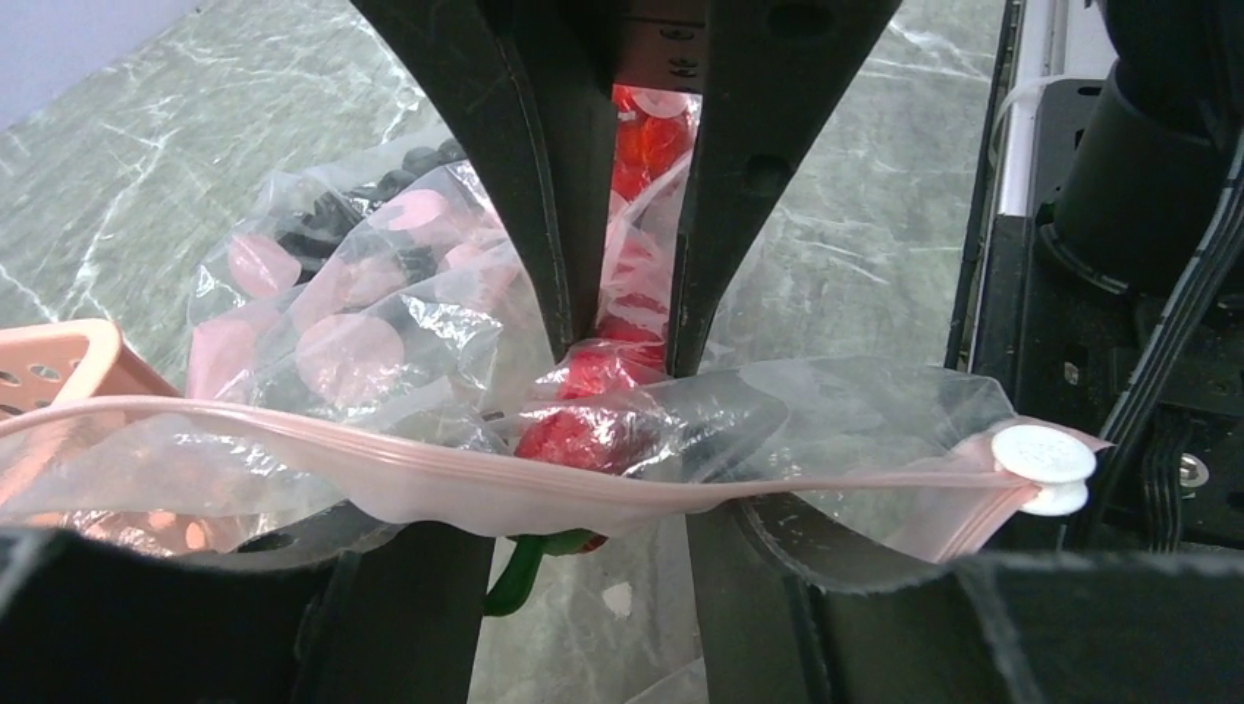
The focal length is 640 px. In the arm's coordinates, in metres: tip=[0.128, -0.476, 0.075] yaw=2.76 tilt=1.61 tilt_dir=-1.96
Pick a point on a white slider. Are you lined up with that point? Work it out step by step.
White slider: at (1043, 455)
Spot straight below the gripper: (594, 430)
Error right in the picture ≈ 0.085 m
Error up in the picture ≈ -0.025 m
Picture right, in the arm's axes = (cos(yaw), sin(yaw)) = (cos(2.76), sin(2.76)) = (-0.928, 0.372)
Picture up, in the arm's axes = (-sin(yaw), cos(yaw)) = (-0.372, -0.928)
Move = error right · picture right + error up · picture up = 0.085 · (-0.928, 0.372) + (-0.025) · (-0.372, -0.928) = (-0.070, 0.055) m
New position = tip + move = (0.128, -0.476) + (-0.070, 0.055) = (0.058, -0.421) m
Distance to move = √((-0.070)² + 0.055²) = 0.089 m
Lined up (within 0.02 m)? 0.089 ≥ 0.02, so no
